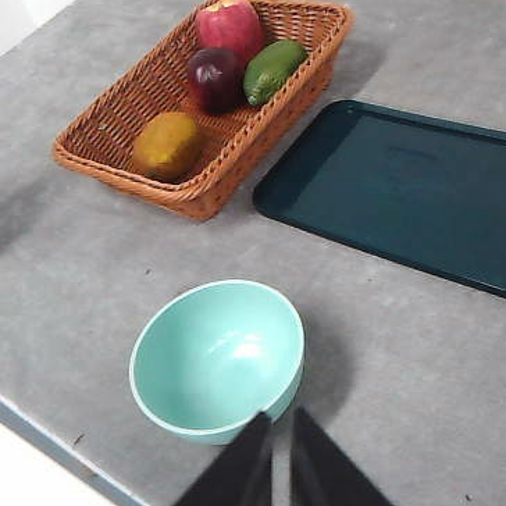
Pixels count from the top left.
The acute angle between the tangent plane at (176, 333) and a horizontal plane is 75°.
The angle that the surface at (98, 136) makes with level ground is 73°.
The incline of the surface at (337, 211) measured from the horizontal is 0°.
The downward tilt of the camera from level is 46°.
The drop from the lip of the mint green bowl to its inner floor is 2.2 inches.
